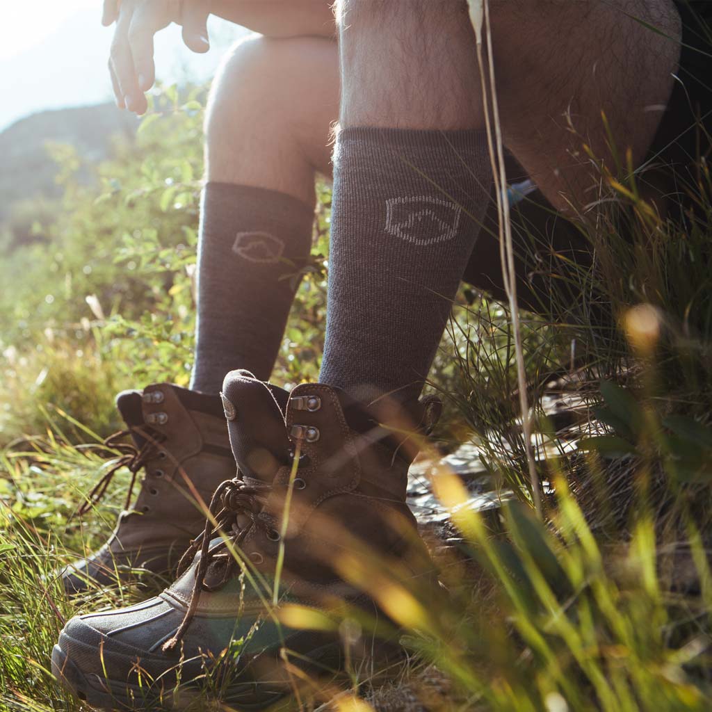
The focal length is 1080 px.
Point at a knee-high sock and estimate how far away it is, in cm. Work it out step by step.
Pixel: (398, 252)
Opposite edges: (364, 399), (424, 130)
Apparent size = √((424 − 364)² + (399 − 130)²) = 276 px
Physical size ≈ 20.4 cm
Distance = focal length × physical size / apparent size = 1080 × 20.4 / 276 = 79.8 cm
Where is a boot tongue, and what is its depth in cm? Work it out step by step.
Pixel: (256, 424)
Opposite edges: (243, 372), (270, 481)
Apparent size = √((270 − 243)² + (481 − 372)²) = 112 px
Physical size ≈ 8.5 cm
Distance = focal length × physical size / apparent size = 1080 × 8.5 / 112 = 82.0 cm
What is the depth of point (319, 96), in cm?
108.6
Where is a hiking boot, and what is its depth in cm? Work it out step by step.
Pixel: (166, 482)
Opposite edges: (115, 583), (197, 393)
Apparent size = √((197 − 115)² + (583 − 393)²) = 207 px
Physical size ≈ 18.8 cm
Distance = focal length × physical size / apparent size = 1080 × 18.8 / 207 = 98.1 cm
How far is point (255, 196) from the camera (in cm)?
106.6
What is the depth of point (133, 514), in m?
0.990
